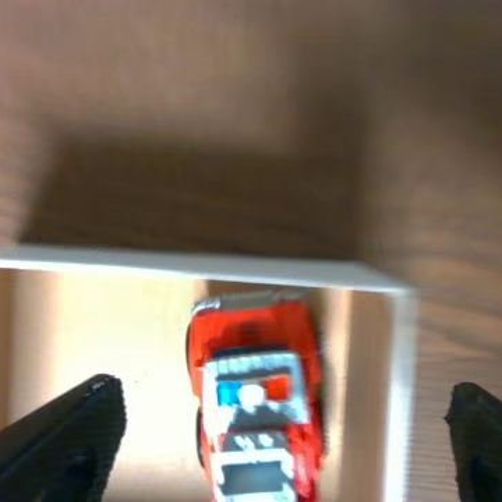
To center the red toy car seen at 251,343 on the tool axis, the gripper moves 1.4 cm left and 5.0 cm down.
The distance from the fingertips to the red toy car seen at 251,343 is 10.6 cm.
